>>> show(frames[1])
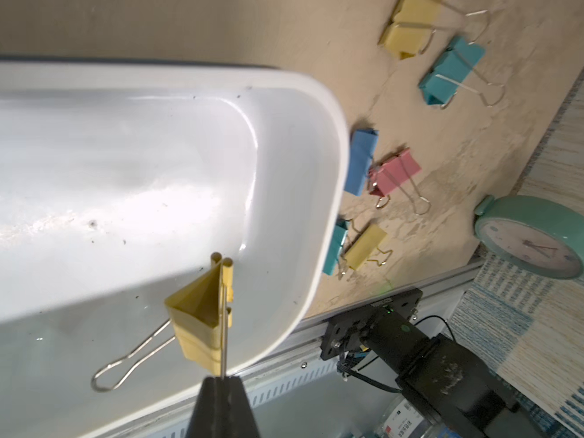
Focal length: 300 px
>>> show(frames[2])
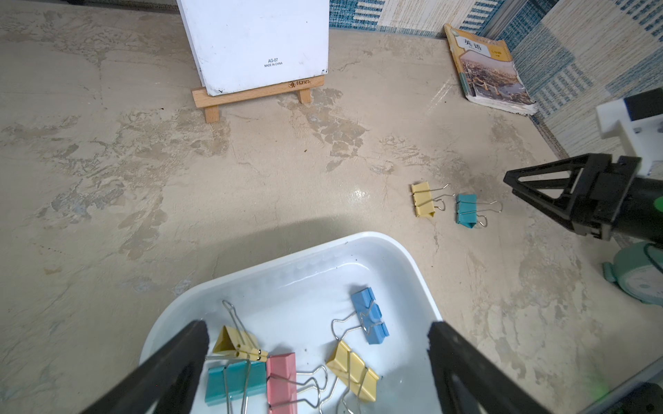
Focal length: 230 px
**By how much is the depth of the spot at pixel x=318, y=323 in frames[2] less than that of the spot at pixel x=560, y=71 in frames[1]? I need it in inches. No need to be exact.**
8

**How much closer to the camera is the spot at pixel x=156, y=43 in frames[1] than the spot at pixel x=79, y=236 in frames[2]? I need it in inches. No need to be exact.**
4

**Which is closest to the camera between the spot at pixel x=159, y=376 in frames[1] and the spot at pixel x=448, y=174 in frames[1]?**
spot at pixel x=159, y=376 in frames[1]

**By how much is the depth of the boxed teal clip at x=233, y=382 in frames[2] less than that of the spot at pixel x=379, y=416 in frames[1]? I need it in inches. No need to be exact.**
22

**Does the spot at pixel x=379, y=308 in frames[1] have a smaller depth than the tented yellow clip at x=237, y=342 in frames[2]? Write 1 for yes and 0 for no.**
0

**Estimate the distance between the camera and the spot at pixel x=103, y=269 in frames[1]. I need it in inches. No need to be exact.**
6

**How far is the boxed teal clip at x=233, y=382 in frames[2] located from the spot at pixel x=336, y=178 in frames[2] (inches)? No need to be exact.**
10

